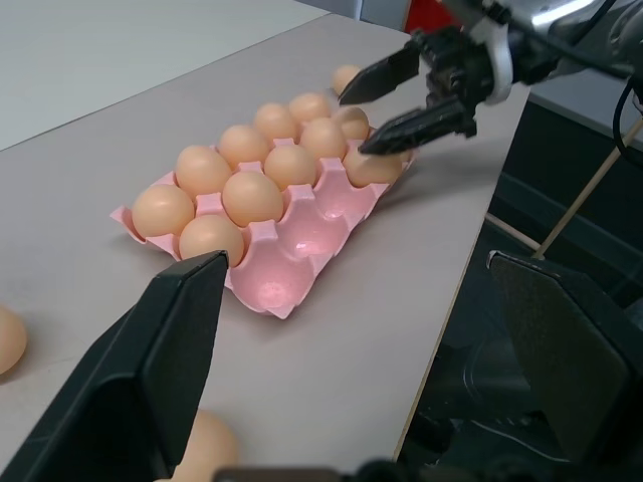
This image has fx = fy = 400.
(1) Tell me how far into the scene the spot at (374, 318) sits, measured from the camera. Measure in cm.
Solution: 25.8 cm
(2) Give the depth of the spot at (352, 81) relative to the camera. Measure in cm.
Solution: 34.1 cm
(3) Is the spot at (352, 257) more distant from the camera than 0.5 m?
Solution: no
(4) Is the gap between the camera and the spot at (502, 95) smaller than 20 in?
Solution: yes
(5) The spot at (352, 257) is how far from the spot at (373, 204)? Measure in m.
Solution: 0.042 m
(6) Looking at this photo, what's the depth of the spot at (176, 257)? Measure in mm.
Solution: 238 mm
